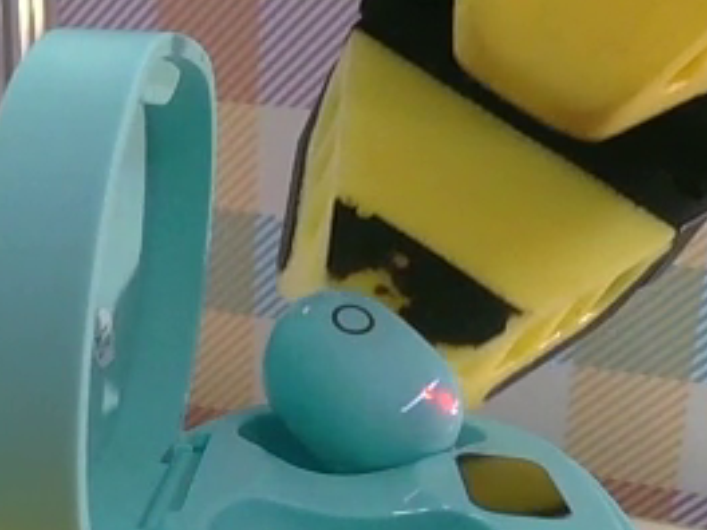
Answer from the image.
A hand sweeping in sideways from the left side of the frame would come level with which one first, the lid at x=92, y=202 or the teal earbud at x=354, y=381?
=> the lid
If the lid had been mistakenly moved to exactly where the teal earbud at x=354, y=381 is, which way would it need to go back in the image, right or left?
=> left
